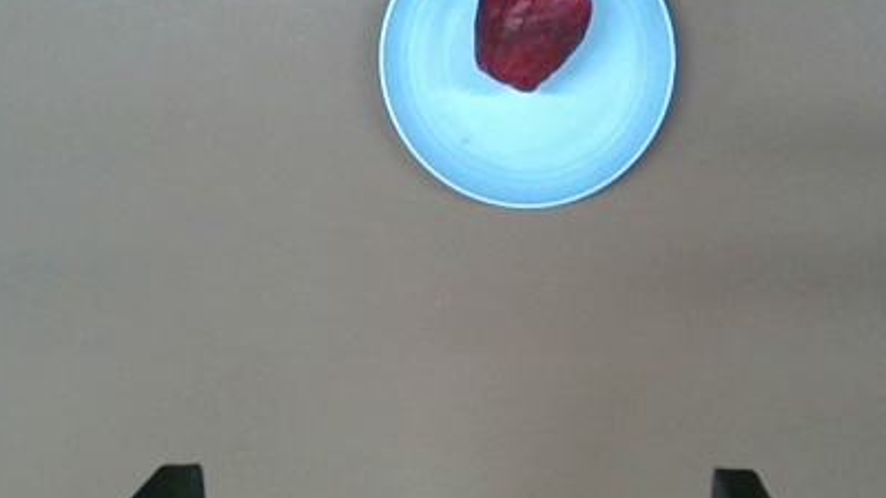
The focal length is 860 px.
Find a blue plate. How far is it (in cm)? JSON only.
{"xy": [508, 147], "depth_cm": 60.9}
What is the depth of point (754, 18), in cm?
58.6
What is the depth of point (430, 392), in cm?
65.9
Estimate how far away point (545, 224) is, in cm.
62.5
